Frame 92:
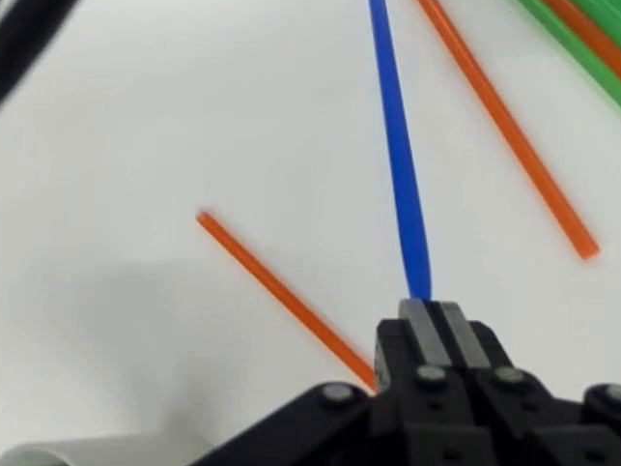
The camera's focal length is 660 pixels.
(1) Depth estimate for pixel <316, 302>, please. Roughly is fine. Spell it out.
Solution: Three hundred fifty-four millimetres
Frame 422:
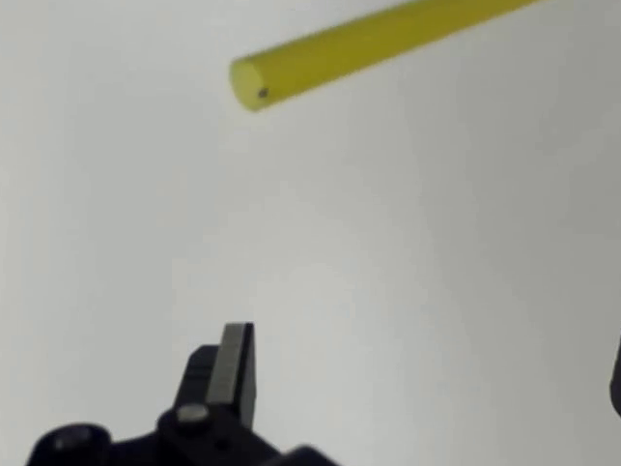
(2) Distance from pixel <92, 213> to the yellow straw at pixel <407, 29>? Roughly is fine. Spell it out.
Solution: Three hundred eighty-eight millimetres
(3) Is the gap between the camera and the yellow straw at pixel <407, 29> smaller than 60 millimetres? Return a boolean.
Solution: False
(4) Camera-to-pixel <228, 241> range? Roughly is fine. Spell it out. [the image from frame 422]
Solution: Three hundred ninety-two millimetres
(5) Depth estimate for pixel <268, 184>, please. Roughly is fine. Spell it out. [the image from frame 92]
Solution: Three hundred seventy-four millimetres
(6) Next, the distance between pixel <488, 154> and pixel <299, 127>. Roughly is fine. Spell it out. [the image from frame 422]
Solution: One hundred five millimetres
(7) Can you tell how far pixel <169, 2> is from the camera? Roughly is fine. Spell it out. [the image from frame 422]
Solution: Four hundred seven millimetres
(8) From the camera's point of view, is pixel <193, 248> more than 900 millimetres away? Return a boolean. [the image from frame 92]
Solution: False
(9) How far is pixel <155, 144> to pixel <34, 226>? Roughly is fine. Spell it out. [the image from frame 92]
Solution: One hundred seventeen millimetres
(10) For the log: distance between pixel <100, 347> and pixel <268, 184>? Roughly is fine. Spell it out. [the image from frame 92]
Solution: One hundred fifty-eight millimetres
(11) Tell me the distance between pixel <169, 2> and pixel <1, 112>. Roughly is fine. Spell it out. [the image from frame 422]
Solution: One hundred eighty-six millimetres
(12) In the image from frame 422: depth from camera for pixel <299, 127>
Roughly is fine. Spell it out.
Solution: Three hundred sixty-two millimetres
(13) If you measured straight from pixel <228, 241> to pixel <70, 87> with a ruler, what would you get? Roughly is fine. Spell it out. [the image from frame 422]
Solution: One hundred seventy-three millimetres
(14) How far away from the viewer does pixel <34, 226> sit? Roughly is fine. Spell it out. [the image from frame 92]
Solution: Four hundred fifty-nine millimetres
